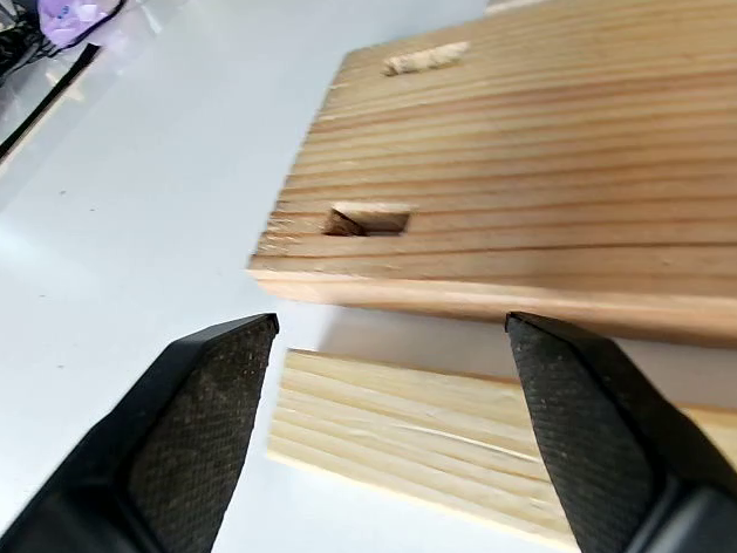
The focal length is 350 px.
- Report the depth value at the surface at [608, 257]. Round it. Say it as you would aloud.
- four inches
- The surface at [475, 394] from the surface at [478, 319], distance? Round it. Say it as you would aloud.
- one inch
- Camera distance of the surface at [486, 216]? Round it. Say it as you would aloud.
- five inches
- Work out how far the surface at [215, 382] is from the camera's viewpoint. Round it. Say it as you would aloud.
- three inches
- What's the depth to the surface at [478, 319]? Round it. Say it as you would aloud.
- five inches
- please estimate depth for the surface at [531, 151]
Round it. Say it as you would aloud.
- five inches
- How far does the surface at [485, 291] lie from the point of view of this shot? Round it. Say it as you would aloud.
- four inches
